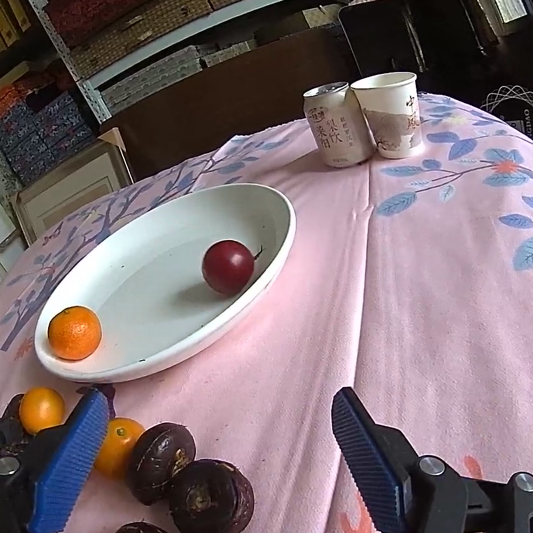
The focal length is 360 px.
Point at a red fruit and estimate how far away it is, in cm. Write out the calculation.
Pixel: (228, 266)
Endpoints: (209, 286), (247, 247)
Size in pixels = √((247 − 209)² + (286 − 247)²) = 54 px
Physical size ≈ 4.0 cm
Depth = focal length × physical size ÷ size in pixels = 360 × 4.0 ÷ 54 = 26.7 cm
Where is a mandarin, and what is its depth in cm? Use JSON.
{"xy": [74, 331], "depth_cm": 26.6}
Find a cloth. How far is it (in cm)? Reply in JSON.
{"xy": [483, 321], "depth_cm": 15.5}
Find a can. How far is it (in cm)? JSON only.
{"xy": [335, 125], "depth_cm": 33.5}
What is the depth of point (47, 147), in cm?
136.4
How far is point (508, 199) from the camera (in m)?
0.198
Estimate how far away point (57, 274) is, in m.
0.505
